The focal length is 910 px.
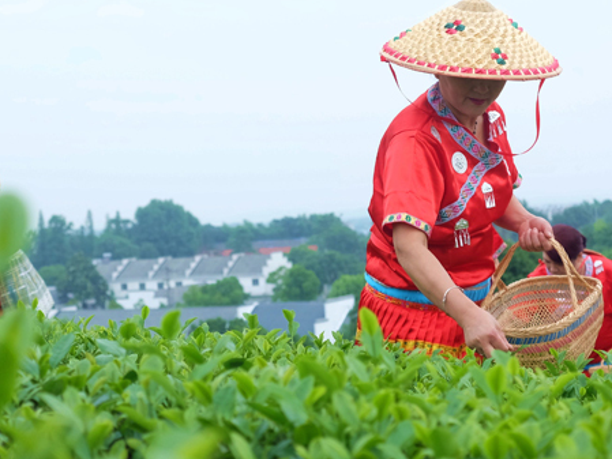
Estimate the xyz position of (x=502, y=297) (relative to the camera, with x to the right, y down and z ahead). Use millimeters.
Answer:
(720, 247, 3432)

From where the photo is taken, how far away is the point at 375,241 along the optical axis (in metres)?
3.17

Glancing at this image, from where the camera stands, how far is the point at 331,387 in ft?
5.07

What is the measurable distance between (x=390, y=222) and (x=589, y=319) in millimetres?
713

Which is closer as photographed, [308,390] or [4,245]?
[4,245]

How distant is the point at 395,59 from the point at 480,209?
0.59 meters

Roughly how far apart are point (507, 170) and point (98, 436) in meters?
2.20

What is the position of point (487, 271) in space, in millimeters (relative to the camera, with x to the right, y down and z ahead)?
(639, 146, 3287)

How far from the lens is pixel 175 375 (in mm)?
1743

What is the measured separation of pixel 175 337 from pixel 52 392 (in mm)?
450

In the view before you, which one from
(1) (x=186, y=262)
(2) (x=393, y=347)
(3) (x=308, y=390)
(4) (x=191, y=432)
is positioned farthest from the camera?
(1) (x=186, y=262)

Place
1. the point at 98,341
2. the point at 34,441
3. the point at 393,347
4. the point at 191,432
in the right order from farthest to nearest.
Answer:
the point at 393,347 > the point at 98,341 > the point at 191,432 > the point at 34,441

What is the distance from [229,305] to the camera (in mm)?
36994

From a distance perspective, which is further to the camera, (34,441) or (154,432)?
(154,432)

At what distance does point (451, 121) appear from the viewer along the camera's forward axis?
304 cm

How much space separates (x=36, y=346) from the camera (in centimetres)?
184

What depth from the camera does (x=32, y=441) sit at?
103cm

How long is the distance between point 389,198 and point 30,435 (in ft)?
6.14

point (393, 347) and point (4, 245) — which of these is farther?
point (393, 347)

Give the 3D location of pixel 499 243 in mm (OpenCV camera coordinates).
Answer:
(716, 47, 3444)

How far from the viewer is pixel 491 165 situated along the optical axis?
3.13 metres

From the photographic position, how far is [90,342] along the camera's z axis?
6.90ft

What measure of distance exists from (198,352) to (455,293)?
3.76 feet
